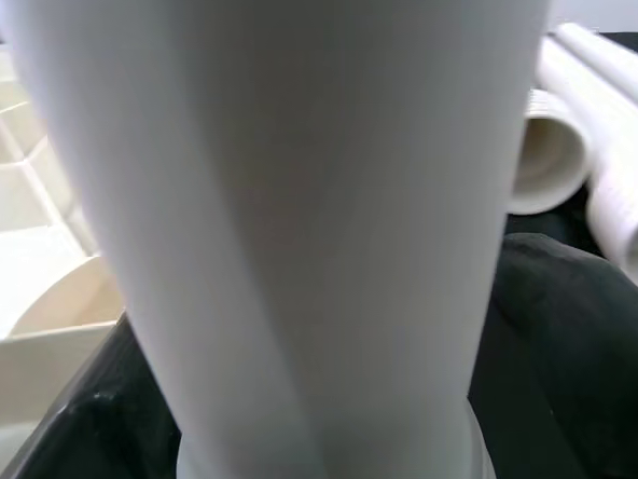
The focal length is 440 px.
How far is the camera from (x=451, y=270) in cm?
5.5

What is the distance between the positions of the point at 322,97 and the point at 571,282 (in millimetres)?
49

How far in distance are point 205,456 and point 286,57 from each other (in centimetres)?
5.5

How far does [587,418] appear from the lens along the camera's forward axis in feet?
0.203

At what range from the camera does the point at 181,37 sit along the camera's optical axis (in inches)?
1.62

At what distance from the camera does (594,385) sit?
6.0 centimetres

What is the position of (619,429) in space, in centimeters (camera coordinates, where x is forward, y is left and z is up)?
(5.9, -4.1, -2.6)

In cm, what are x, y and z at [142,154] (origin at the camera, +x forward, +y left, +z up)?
(4.8, 1.9, 0.9)

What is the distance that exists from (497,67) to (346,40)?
16 mm

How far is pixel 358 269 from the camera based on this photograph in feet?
0.174

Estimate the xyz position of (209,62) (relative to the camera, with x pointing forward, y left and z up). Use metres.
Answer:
(0.042, 0.011, 0.017)

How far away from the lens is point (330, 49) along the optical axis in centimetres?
4.1

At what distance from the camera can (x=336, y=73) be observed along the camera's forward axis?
42 mm

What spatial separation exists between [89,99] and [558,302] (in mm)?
69

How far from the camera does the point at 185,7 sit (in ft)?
0.128

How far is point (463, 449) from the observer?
66mm

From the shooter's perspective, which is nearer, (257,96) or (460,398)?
(257,96)

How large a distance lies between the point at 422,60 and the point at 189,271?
36 millimetres

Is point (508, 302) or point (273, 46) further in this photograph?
point (508, 302)
